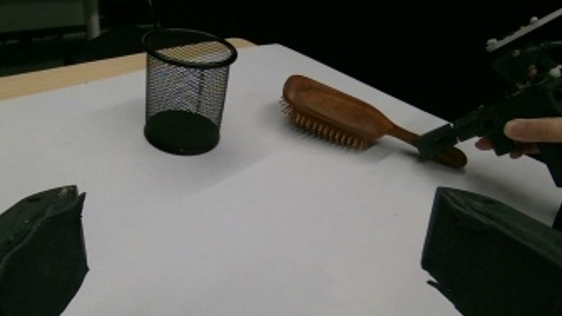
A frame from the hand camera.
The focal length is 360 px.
In a 1x2 grid whose cells are indexed by increasing x, which cell contains the cup @ 193,134, column 0 or column 1? -> Column 0.
Between the cup @ 193,134 and the image centre, which has the smaller pixel x-coordinate, the centre or the object? -> The object.
